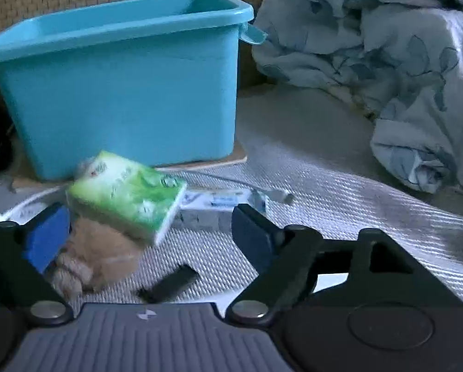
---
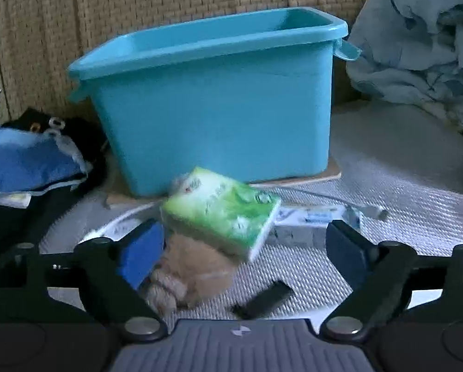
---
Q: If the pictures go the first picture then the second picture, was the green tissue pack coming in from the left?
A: Yes.
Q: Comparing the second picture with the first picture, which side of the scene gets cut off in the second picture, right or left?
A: Right.
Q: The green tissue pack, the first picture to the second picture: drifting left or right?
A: Right.
